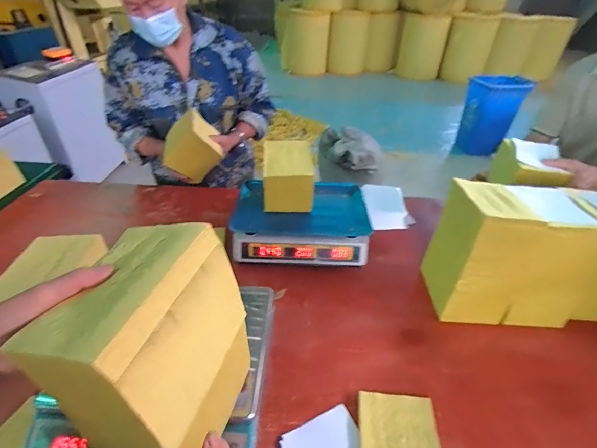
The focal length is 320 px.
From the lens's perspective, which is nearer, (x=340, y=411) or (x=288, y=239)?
(x=340, y=411)

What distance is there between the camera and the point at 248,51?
3.511ft

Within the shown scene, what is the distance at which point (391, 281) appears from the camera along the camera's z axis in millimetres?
733

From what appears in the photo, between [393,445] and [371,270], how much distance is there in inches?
13.93

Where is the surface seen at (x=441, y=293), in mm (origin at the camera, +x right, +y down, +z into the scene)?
(300, 146, 676)

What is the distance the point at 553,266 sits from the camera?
1.946 feet

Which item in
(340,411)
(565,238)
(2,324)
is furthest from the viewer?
(565,238)

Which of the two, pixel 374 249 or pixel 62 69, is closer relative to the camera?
pixel 374 249

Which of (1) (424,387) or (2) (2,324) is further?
(1) (424,387)

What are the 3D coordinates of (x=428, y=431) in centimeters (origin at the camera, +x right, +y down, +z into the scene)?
(19.9, 31.8, 49.5)

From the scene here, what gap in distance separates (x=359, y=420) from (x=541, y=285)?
0.427 metres

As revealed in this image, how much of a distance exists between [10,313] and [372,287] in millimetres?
606

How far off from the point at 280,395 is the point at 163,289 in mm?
356

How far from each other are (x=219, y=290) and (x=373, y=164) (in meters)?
1.540

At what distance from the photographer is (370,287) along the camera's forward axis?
0.718m

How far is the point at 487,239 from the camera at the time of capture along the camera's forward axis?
56.4 centimetres

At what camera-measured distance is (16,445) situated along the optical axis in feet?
1.532

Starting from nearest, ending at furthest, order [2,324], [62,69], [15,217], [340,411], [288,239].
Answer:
[2,324], [340,411], [288,239], [15,217], [62,69]

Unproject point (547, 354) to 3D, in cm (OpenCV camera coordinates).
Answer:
(46.4, 24.3, 60.1)

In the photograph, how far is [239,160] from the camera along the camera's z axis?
3.908 feet

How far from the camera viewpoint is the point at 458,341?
62.1 centimetres

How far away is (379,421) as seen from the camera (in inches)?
19.73

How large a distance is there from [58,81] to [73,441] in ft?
6.802
